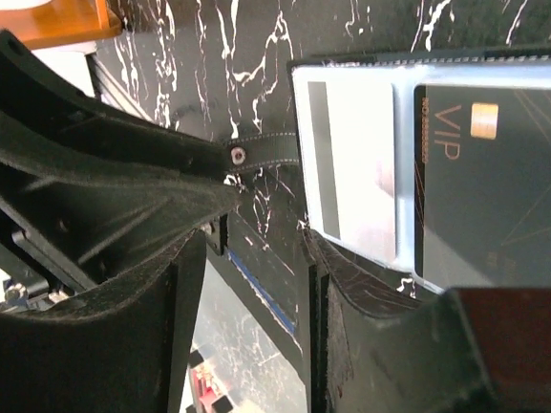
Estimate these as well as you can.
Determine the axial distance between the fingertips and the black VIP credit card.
Approximately 0.5 cm
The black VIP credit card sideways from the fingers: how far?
8.1 cm to the right
